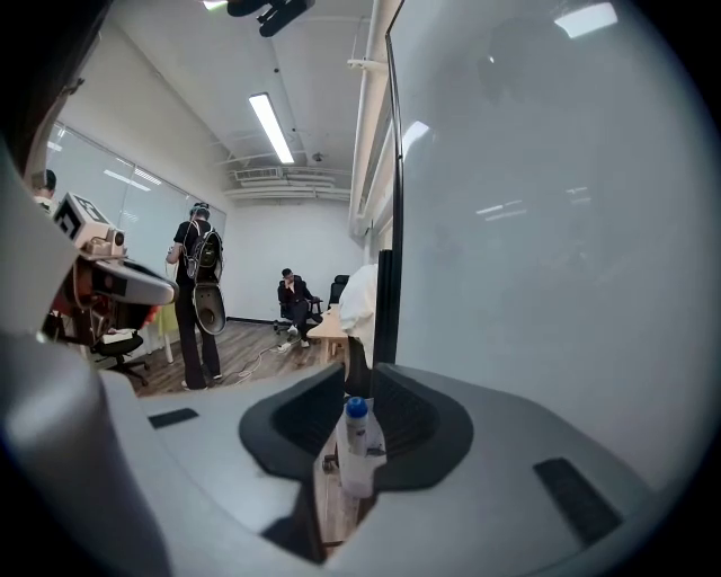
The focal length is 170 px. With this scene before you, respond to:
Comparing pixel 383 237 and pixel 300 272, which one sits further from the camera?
pixel 300 272

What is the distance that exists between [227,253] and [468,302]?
3.928m

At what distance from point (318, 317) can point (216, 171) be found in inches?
125.76

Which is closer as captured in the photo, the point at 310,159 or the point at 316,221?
the point at 310,159

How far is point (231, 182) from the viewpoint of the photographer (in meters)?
2.610

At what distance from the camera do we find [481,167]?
76mm

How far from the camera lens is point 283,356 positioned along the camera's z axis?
2012 mm

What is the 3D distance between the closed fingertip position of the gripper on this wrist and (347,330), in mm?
745

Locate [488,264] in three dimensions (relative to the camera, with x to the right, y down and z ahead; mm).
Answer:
(68, -10, 79)

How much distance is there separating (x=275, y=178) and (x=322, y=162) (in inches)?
34.05

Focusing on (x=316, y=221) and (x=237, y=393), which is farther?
(x=316, y=221)

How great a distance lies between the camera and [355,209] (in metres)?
1.987

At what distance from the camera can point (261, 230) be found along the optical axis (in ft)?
9.680

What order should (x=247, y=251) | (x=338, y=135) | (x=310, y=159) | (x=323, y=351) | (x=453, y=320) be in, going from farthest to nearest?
(x=247, y=251) → (x=310, y=159) → (x=338, y=135) → (x=323, y=351) → (x=453, y=320)

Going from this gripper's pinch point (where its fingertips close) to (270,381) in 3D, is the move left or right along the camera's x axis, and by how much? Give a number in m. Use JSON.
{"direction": "left", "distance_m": 0.036}

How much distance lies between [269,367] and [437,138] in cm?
223.9

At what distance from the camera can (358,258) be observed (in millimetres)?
3166

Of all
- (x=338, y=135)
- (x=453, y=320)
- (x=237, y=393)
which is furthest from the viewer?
(x=338, y=135)

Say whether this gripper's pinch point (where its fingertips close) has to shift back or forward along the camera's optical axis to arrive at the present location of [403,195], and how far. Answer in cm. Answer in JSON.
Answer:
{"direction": "forward", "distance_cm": 7.0}

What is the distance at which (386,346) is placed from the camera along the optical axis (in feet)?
0.639

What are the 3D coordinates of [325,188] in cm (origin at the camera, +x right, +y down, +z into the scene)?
(-62.7, -163.5, 271.0)

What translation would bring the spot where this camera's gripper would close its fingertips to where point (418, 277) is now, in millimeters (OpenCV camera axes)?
(59, -58, 42)

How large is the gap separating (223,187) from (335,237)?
240.9 centimetres

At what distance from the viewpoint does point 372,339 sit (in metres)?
0.812

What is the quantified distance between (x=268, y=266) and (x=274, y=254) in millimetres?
258

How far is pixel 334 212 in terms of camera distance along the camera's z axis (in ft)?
10.178

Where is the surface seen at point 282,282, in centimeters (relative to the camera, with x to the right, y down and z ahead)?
(-133.5, -0.9, 273.0)
